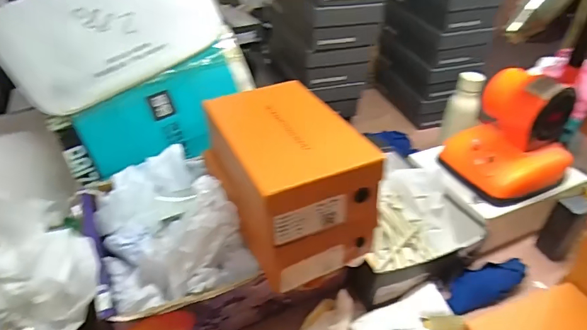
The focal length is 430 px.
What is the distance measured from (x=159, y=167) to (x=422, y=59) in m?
0.818

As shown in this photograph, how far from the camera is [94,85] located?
756mm

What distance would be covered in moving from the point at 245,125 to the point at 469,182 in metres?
0.467

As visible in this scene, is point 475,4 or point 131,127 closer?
point 131,127

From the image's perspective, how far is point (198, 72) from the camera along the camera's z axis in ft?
2.711

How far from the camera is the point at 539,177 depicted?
837 millimetres

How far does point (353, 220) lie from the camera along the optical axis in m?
0.600

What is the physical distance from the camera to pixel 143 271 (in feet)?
2.167

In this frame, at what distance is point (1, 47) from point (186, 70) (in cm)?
29.2

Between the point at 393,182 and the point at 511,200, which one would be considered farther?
the point at 393,182

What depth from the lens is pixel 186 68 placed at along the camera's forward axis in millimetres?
816

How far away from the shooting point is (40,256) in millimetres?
576

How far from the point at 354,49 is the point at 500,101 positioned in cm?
34.9

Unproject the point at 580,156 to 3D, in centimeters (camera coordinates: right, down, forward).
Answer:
(60.6, -1.8, 91.4)

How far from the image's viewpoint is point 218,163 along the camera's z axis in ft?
2.339

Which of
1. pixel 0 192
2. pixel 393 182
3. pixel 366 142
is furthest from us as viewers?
pixel 393 182

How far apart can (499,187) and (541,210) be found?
123 millimetres

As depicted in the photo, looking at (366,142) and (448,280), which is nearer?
(366,142)

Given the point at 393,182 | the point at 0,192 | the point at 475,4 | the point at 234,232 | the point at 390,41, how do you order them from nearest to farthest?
the point at 234,232 < the point at 0,192 < the point at 393,182 < the point at 475,4 < the point at 390,41

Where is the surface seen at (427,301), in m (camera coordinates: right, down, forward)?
(0.229, 0.234, 0.742)

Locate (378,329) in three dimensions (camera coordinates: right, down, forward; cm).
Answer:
(14.1, 27.0, 71.4)

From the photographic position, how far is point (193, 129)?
2.793 ft

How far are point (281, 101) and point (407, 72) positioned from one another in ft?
2.422
